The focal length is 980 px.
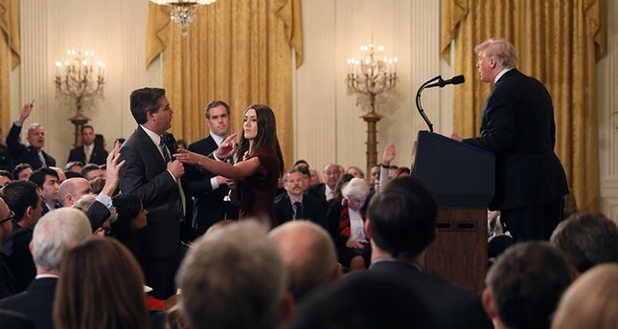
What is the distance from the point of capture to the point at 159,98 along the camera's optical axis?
5.79 metres

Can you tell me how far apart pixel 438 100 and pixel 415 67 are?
0.53 meters

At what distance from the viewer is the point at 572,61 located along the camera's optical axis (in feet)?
41.0

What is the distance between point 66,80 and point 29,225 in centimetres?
777

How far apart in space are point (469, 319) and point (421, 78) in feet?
33.3

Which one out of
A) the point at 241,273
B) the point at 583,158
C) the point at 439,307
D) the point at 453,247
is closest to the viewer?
the point at 241,273

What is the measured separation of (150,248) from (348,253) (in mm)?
3542

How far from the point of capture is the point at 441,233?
17.5ft

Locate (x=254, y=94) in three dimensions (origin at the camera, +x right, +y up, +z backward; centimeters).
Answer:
(-73, 94, -1314)

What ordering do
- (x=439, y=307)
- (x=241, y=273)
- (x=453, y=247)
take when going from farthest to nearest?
(x=453, y=247)
(x=439, y=307)
(x=241, y=273)

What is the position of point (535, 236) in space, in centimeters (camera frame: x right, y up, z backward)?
(126, -40, -549)

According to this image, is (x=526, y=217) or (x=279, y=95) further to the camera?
(x=279, y=95)

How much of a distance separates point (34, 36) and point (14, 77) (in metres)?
0.62

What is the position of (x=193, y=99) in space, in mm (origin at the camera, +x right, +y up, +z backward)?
(-1554, 867, -13172)

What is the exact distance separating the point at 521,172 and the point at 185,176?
2052 millimetres

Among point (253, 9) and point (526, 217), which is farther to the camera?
point (253, 9)

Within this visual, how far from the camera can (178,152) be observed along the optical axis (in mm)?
5664

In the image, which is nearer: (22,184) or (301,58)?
(22,184)

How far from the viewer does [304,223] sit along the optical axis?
2.61 metres

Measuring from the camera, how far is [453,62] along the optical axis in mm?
12797

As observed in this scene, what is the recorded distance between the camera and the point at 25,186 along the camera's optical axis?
5.54 m

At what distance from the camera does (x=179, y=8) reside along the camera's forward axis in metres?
11.3

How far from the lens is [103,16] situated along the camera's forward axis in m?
13.4
